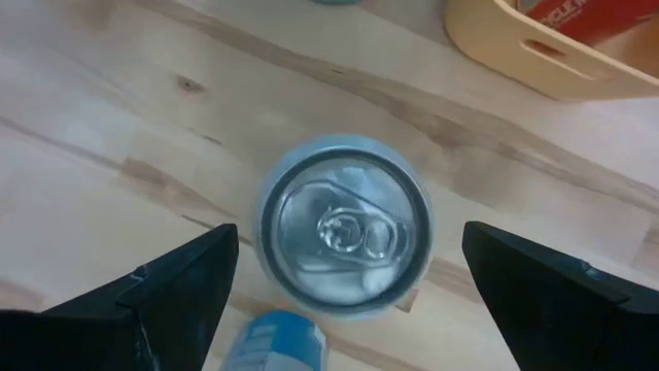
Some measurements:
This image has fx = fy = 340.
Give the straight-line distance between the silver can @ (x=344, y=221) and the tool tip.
roughly 0.9 cm
